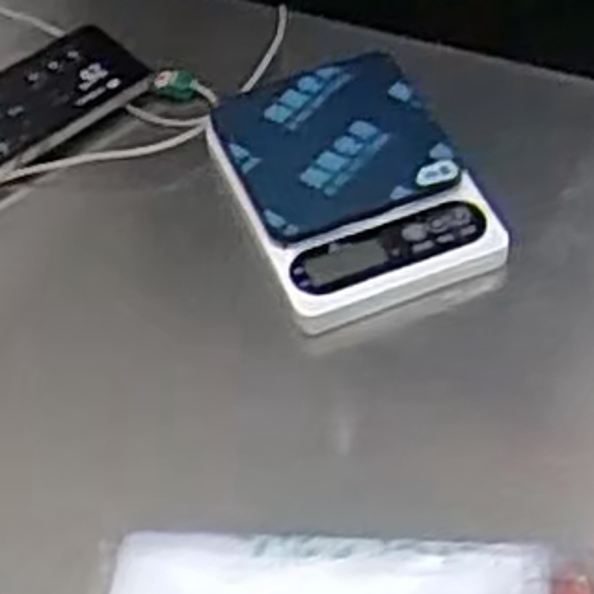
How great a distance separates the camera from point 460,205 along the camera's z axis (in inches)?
30.57

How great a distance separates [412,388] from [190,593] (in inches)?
8.74

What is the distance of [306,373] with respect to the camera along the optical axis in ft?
2.473

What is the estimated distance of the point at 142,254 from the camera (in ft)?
2.911

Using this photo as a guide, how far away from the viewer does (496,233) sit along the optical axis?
30.28 inches

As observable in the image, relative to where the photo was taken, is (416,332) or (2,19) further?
(2,19)

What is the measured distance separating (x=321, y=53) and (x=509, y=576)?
44.5 centimetres

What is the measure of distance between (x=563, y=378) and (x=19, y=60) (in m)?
0.426

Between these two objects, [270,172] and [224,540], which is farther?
[270,172]

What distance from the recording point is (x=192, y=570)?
63.1cm

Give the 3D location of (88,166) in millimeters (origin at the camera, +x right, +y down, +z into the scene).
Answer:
(-134, -84, 831)

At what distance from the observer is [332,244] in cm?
76.4

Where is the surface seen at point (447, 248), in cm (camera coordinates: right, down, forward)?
(9.0, -2.9, 76.2)

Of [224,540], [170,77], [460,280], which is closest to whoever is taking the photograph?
[224,540]

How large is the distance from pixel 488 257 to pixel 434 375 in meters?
0.084

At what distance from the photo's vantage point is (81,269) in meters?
0.880

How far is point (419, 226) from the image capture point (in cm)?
77.1

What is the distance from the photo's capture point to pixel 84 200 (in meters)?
0.846

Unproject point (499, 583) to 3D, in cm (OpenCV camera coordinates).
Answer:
(9.7, 13.6, 61.9)

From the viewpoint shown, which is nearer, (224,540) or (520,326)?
(224,540)

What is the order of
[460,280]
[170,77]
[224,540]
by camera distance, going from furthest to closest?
[170,77]
[460,280]
[224,540]

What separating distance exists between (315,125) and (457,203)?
0.336ft

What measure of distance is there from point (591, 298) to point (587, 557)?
24.2 cm
